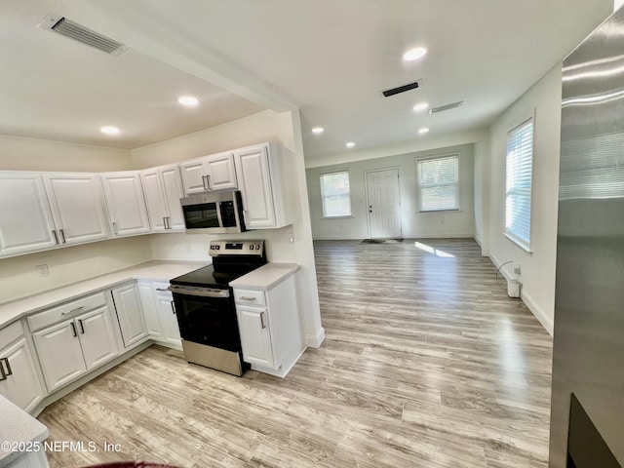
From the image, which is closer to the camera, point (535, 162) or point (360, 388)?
point (360, 388)

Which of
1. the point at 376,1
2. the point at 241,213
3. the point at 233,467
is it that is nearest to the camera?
the point at 376,1

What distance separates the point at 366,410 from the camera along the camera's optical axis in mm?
1891

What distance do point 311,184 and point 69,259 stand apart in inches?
258

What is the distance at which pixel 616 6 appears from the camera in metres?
0.80

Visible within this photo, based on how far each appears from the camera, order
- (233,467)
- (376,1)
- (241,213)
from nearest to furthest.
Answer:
1. (376,1)
2. (233,467)
3. (241,213)

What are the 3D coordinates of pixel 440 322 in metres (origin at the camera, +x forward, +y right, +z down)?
(3.01, 1.55, 1.07)

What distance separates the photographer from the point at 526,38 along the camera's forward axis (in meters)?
1.75

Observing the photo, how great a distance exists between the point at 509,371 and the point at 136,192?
14.1ft

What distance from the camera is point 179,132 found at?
2914 millimetres

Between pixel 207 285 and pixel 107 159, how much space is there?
7.97 feet

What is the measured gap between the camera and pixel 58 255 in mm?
2742

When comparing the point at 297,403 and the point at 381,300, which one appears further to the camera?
the point at 381,300

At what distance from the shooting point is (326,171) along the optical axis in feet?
26.9

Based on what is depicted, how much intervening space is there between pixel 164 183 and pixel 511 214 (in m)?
4.75

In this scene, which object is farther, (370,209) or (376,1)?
(370,209)

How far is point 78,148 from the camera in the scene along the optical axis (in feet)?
9.77

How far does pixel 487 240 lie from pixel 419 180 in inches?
104

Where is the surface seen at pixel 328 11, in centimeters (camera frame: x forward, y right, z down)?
(127, 8, -113)

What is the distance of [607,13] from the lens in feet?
4.88

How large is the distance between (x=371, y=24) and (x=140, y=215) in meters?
3.13

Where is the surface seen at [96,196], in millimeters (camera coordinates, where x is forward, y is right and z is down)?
(2840, -2464, -428)

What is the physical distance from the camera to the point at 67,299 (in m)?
2.32
